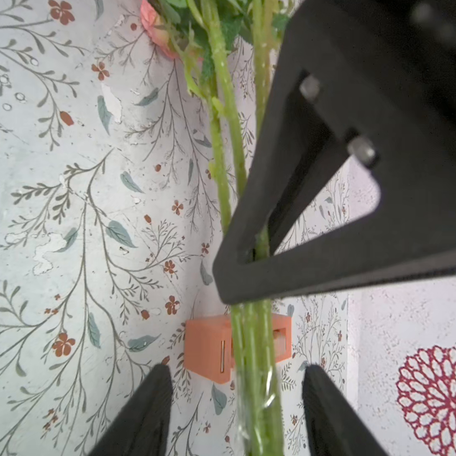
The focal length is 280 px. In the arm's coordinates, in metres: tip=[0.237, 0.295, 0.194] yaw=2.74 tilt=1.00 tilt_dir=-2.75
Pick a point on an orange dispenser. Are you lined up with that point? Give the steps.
Orange dispenser: at (208, 336)
Spot straight below the gripper: (240, 382)
Error right in the image ~ 0.110 m (measured parallel to the ground, though from here the point appears left of the landing spot)
Error up in the image ~ -0.018 m (measured parallel to the ground, though from here the point appears above the landing spot)
Image right, in the arm's axes = (cos(yaw), sin(yaw)) = (cos(2.74), sin(2.74)) = (-0.920, 0.391)
Image up, in the arm's axes = (-sin(yaw), cos(yaw)) = (-0.391, -0.920)
Move = error right * image right + error up * image up = 0.110 * (-0.920, 0.391) + (-0.018) * (-0.391, -0.920) = (-0.094, 0.060) m
New position = tip + move = (0.237, 0.295) + (-0.094, 0.060) = (0.143, 0.355) m
Length of the move = sqrt((-0.094)**2 + 0.060**2) = 0.112 m
Lined up (within 0.02 m)? 0.112 >= 0.02, so no
